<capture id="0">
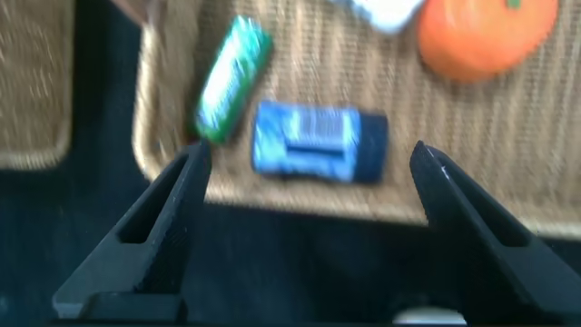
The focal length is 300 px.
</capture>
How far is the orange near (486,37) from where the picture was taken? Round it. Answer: ~17 centimeters
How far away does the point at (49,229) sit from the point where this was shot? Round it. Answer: ~23 centimeters
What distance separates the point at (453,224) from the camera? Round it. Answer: ~10 centimeters
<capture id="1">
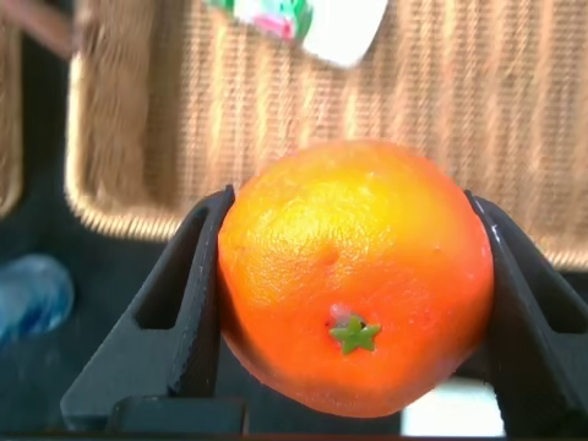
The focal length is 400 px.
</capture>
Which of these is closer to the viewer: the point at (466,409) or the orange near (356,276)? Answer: the orange near (356,276)
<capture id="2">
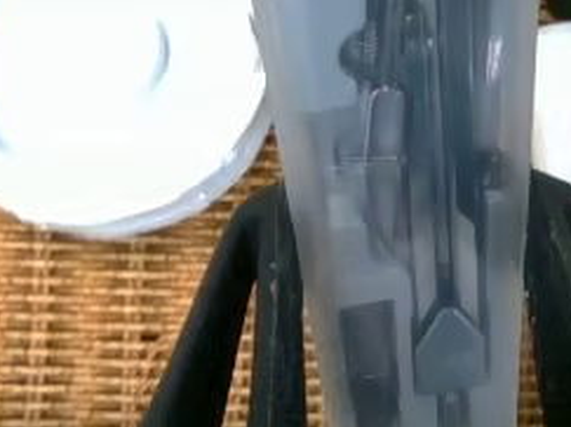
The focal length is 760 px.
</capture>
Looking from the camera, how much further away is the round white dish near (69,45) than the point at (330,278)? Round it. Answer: ~10 centimeters
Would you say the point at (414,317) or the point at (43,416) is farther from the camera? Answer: the point at (43,416)
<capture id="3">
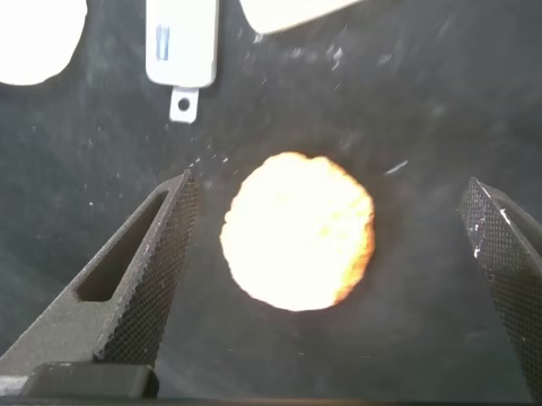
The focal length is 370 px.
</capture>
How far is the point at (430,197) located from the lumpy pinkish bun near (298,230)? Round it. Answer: ~8 centimeters
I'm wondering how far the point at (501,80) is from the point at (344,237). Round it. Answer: ~11 centimeters
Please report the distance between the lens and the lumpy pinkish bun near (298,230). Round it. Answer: ~17 centimeters
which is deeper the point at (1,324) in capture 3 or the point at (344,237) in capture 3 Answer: the point at (1,324) in capture 3
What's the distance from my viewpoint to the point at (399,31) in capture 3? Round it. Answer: ~18 centimeters
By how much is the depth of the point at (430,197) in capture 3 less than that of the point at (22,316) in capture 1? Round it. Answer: 5 centimeters
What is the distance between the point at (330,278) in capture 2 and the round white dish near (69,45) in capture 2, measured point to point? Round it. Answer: ~13 centimeters
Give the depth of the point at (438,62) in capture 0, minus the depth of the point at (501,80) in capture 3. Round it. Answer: 3 centimeters
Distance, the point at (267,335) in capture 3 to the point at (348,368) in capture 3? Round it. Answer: ~5 centimeters
